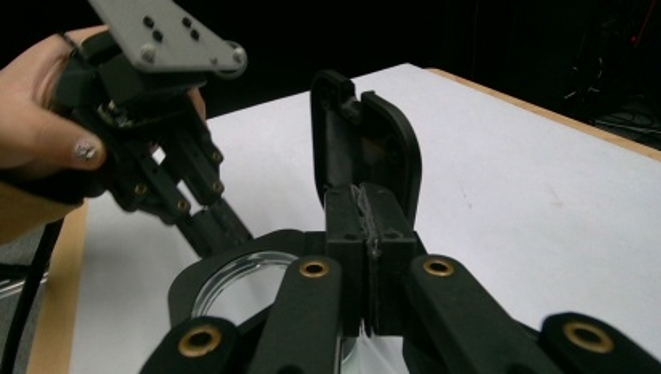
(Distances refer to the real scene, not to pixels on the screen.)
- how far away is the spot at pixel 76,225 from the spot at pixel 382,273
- around 13.9 inches
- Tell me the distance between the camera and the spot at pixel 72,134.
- around 6.4 inches
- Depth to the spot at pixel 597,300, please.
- around 8.9 inches
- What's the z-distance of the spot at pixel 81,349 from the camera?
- around 8.9 inches
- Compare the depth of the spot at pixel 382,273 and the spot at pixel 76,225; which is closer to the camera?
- the spot at pixel 382,273
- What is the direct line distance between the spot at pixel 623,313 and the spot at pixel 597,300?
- around 0.5 inches
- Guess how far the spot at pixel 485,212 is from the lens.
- around 11.7 inches
